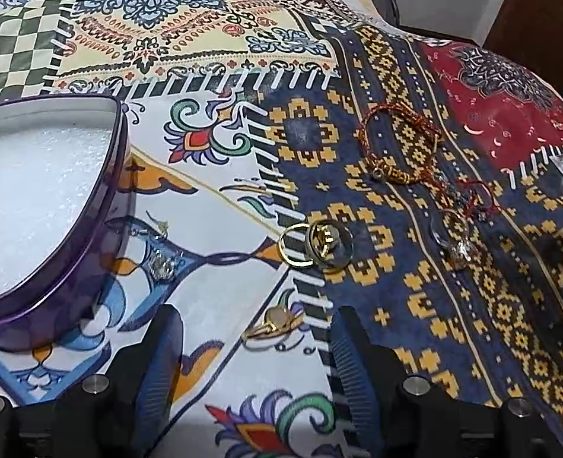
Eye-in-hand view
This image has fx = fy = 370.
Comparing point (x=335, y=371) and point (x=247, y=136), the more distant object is point (x=247, y=136).
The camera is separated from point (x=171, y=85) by 7.2 in.
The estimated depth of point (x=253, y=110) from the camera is 7.5 in.
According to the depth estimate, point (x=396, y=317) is 5.5 in from the camera.
